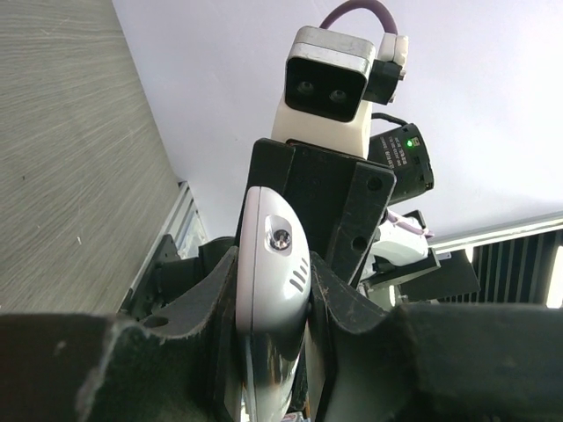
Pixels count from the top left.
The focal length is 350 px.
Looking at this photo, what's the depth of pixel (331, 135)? Roughly 19.4 centimeters
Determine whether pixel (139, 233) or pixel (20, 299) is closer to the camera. Pixel (20, 299)
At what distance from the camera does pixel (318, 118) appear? Roughly 19.3 centimeters
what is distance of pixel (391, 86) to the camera Roughly 17.5 centimeters
